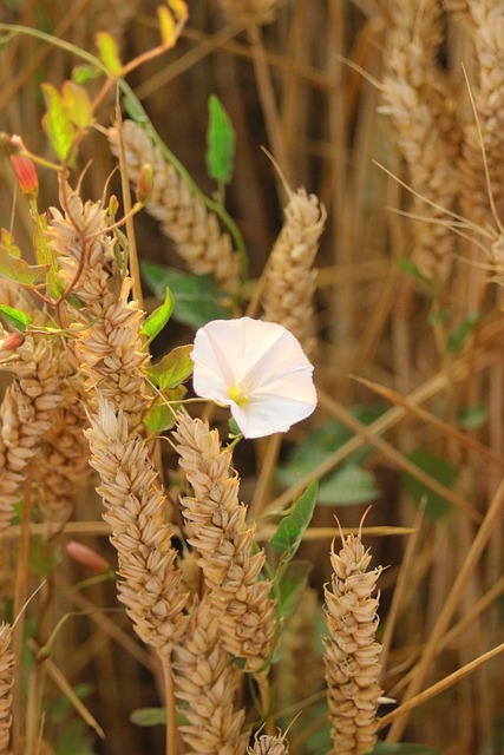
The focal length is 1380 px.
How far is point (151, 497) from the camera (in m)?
0.368
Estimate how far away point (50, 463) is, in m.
0.423
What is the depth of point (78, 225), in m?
0.350
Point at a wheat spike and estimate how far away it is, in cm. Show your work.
Location: (226, 543)
Edges: (190, 418), (259, 668)
Apparent size = √((259 − 190)² + (668 − 418)²) = 259 px
Physical size ≈ 7.0 cm
Depth = focal length × physical size / apparent size = 1380 × 7.0 / 259 = 37.3 cm
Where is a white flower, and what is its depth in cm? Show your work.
Location: (254, 374)
Edges: (200, 329), (307, 415)
Apparent size = √((307 − 200)² + (415 − 329)²) = 137 px
Physical size ≈ 3.8 cm
Depth = focal length × physical size / apparent size = 1380 × 3.8 / 137 = 38.3 cm
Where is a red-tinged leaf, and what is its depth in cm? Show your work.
Location: (58, 123)
Edges: (48, 84), (66, 158)
Apparent size = √((66 − 48)² + (158 − 84)²) = 76 px
Physical size ≈ 2.0 cm
Depth = focal length × physical size / apparent size = 1380 × 2.0 / 76 = 36.3 cm
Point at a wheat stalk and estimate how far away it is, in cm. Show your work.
Location: (137, 530)
Edges: (102, 398), (168, 655)
Apparent size = √((168 − 102)² + (655 − 398)²) = 265 px
Physical size ≈ 7.1 cm
Depth = focal length × physical size / apparent size = 1380 × 7.1 / 265 = 37.0 cm
